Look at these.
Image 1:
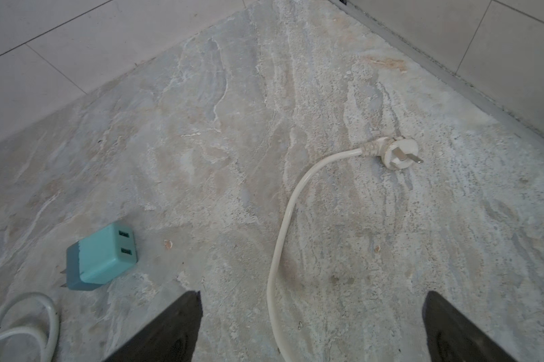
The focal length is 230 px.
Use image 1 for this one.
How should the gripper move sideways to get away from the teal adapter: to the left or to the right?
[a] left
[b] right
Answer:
b
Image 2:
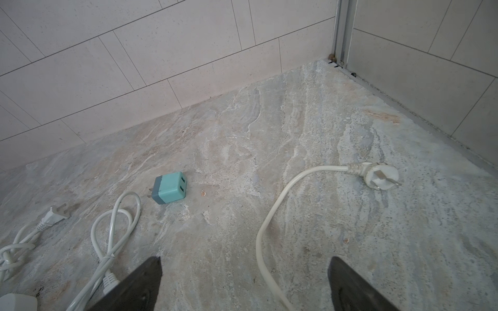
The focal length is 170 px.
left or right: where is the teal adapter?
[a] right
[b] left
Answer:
b
